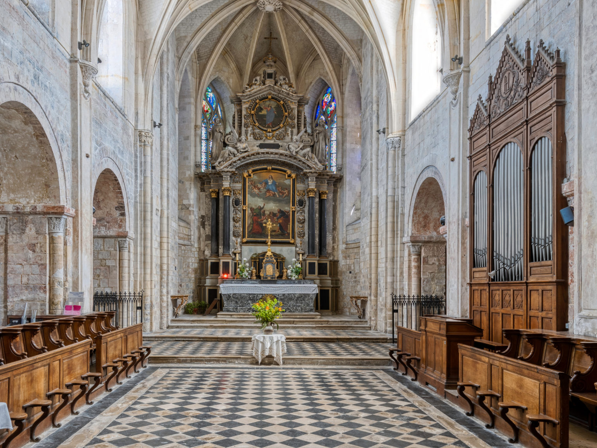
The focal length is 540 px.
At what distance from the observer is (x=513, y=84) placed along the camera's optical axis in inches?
373

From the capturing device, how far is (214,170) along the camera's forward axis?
23.9 meters

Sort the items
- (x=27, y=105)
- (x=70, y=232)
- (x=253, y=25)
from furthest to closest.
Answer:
(x=253, y=25), (x=70, y=232), (x=27, y=105)

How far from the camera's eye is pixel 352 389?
924cm

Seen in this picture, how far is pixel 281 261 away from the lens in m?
23.7

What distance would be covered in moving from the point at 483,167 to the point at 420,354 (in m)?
3.85

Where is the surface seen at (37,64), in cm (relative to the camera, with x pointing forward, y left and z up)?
(958, 469, 285)

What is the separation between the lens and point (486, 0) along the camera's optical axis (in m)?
11.0

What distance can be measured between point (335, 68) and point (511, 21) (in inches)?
607

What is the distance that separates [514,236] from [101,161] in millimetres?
9580

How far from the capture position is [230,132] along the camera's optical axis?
25.0 m

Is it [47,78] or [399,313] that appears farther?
[399,313]

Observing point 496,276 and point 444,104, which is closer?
point 496,276

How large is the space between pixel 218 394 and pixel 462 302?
218 inches

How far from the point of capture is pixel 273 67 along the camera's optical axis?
25.5 metres

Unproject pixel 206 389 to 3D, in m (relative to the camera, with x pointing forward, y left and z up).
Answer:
(9.03, 1.58, -2.84)

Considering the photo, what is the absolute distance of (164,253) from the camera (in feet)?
60.9

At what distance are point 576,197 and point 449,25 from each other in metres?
6.43

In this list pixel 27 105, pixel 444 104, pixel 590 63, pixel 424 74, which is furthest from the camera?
pixel 424 74

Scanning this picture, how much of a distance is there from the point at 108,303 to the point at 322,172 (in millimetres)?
12368

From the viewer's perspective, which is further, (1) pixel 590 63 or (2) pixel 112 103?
(2) pixel 112 103

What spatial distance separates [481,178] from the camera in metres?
10.8

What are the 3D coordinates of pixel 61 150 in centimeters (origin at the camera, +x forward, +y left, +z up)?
(1067, 476, 148)
